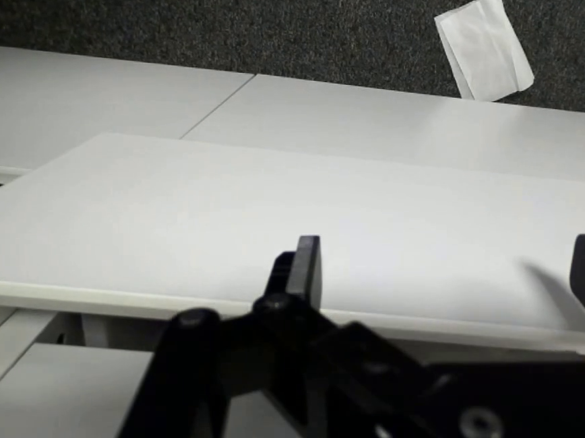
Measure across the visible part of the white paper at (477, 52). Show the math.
Real span ~ 13.5 cm
Edge pixels: (450, 64), (516, 37)
Span in the image = sqrt((516 - 450)**2 + (64 - 37)**2) = 71 px
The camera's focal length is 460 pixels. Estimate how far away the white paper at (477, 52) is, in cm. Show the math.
Distance from the camera = focal length * real span / span in the image = 460 * 13.5 / 71 = 87.5 cm
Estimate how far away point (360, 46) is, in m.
0.926
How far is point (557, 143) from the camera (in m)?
0.605
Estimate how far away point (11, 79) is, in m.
0.592
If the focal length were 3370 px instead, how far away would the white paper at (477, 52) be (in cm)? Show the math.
Distance from the camera = focal length * real span / span in the image = 3370 * 13.5 / 71 = 640.8 cm
